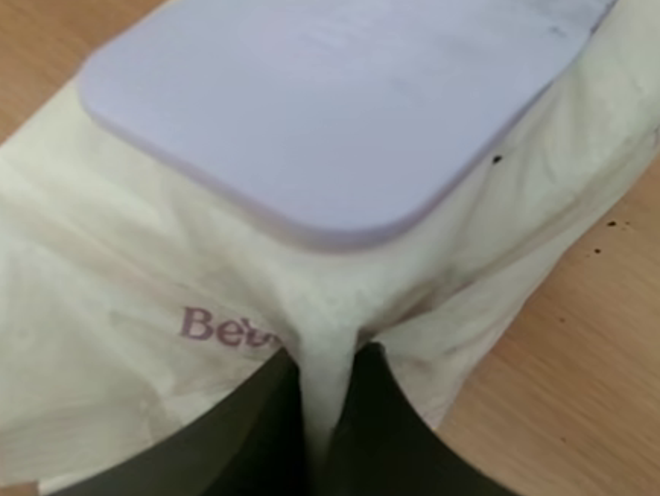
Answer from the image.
Point to the lid, then give the depth in mm. It may not be in the frame, in which case answer "can't see it". Answer: [355, 44], 116 mm
What distance is there between point [69, 449] and point [502, 2]? Reply in plain English. Answer: ~146 mm
